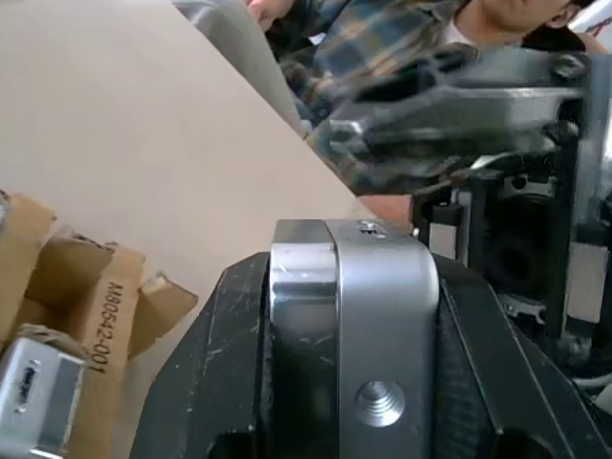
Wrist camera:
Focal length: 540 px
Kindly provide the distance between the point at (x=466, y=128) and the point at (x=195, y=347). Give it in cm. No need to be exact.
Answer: 7 cm
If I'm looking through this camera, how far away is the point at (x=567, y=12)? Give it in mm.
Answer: 948 mm
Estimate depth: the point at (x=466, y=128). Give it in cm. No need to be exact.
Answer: 11 cm
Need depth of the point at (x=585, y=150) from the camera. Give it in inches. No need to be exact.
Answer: 5 in
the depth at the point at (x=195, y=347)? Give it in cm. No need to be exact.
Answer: 7 cm
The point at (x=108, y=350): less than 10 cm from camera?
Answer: no
